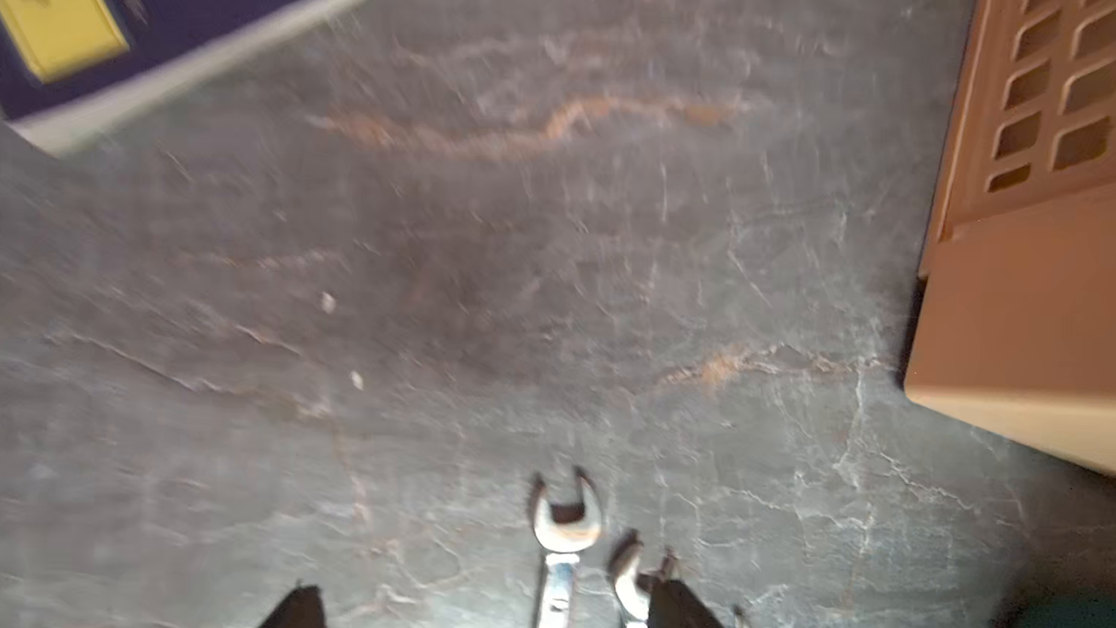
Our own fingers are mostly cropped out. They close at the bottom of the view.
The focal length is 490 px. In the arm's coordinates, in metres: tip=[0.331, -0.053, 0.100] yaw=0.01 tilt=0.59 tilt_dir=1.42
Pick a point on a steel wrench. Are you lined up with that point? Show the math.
Steel wrench: pixel (567, 537)
Where the gripper would land: (461, 501)
Offset right in the picture ≈ 0.040 m
Offset up in the picture ≈ -0.014 m
Picture right, in the arm's axes = (cos(yaw), sin(yaw)) = (cos(0.01), sin(0.01)) = (1.000, 0.010)
Picture up, in the arm's axes = (-sin(yaw), cos(yaw)) = (-0.010, 1.000)
Move = offset right × picture right + offset up × picture up = 0.040 × (1.000, 0.010) + (-0.014) × (-0.010, 1.000) = (0.040, -0.014) m
Goal = tip + move = (0.331, -0.053) + (0.040, -0.014) = (0.371, -0.067) m
Distance to move = √(0.040² + (-0.014)²) = 0.042 m
Lined up (within 0.02 m)? 0.042 ≥ 0.02, so no
